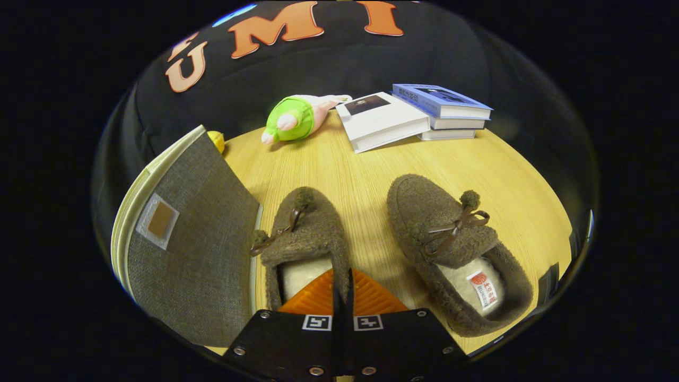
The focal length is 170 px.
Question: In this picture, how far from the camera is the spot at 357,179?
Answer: 27 cm.

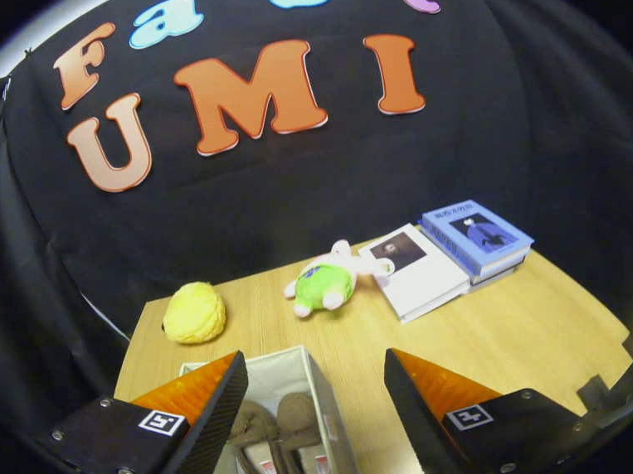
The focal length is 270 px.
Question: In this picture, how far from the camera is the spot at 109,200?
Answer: 66 cm.

